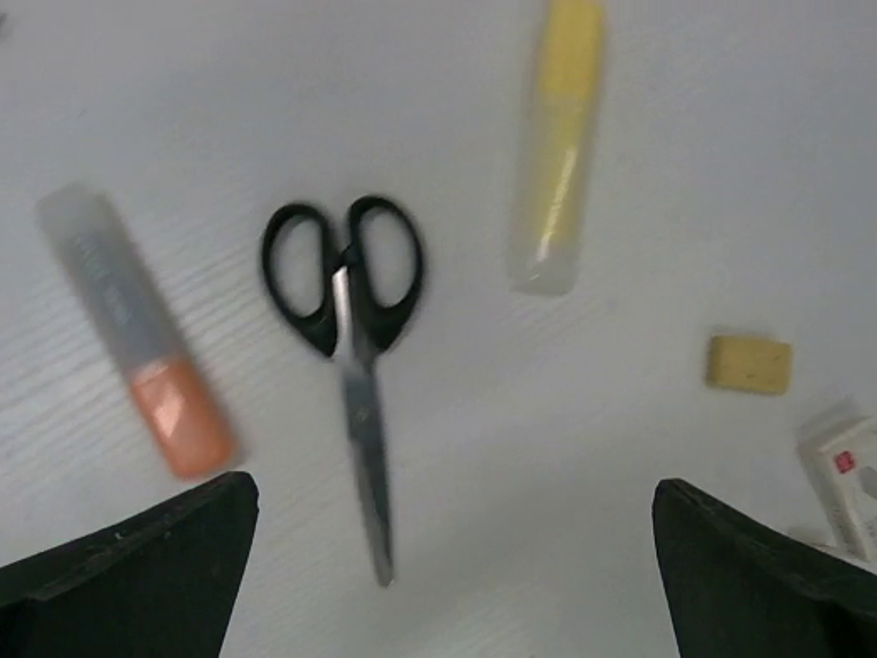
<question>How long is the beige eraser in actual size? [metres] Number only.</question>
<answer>0.035</answer>
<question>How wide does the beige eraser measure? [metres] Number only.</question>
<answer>0.023</answer>
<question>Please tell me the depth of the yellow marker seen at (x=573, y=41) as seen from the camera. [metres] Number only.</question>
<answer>0.258</answer>
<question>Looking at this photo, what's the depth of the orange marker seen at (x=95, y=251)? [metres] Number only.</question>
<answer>0.240</answer>
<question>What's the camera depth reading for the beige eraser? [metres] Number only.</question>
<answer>0.276</answer>
